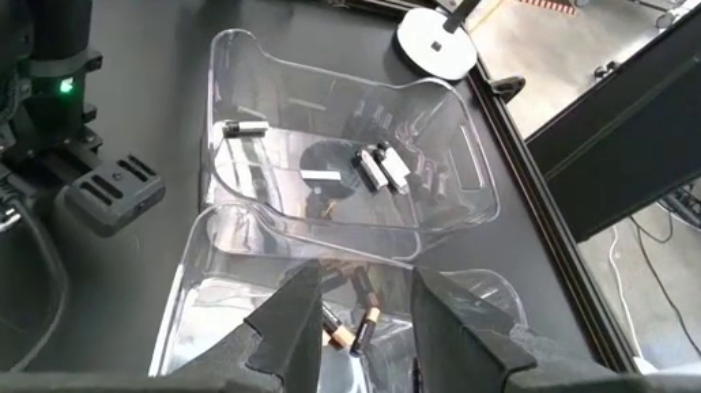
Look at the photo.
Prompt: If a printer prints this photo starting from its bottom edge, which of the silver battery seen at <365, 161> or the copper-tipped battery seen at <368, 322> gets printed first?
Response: the copper-tipped battery

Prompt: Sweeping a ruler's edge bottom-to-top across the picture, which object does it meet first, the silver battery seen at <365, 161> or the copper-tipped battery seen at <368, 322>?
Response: the copper-tipped battery

